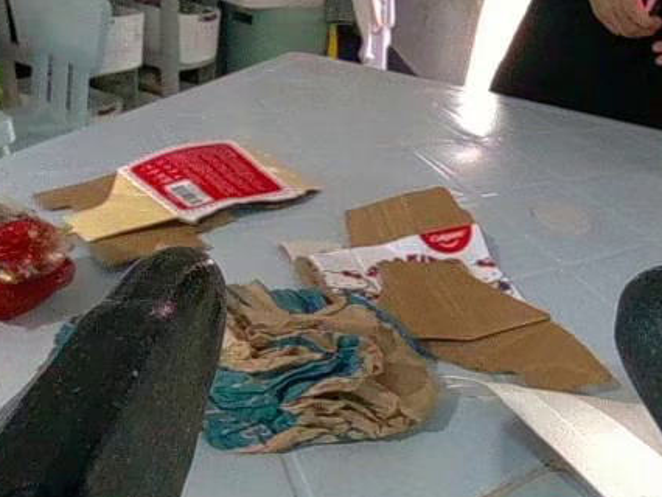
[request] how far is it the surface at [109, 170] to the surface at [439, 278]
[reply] 24.6cm
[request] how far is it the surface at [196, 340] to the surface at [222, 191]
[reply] 32.9cm
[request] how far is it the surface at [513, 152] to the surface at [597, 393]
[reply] 37.4cm
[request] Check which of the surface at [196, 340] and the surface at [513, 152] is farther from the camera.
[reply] the surface at [513, 152]
